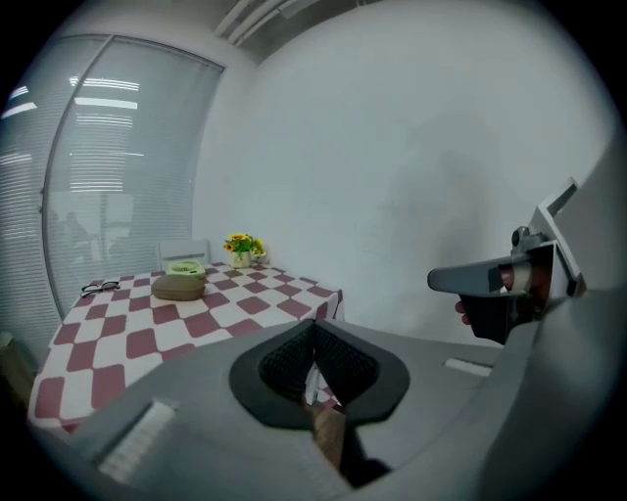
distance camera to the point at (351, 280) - 506 millimeters
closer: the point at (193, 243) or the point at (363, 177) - The point at (363, 177)
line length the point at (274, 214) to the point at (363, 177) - 445 millimeters
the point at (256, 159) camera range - 783 millimeters
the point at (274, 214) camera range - 705 millimeters
